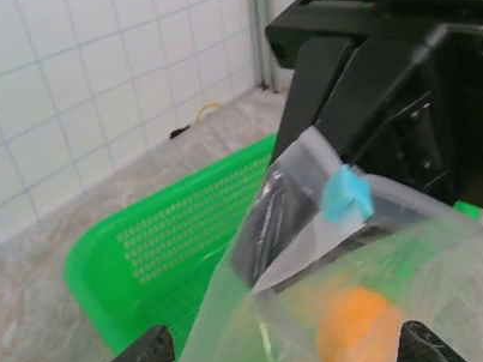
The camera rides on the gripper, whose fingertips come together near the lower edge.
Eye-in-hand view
distance from fingertips to the bag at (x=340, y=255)?
A: 3.4 centimetres B: 17.2 centimetres C: 5.8 centimetres D: 10.0 centimetres
A
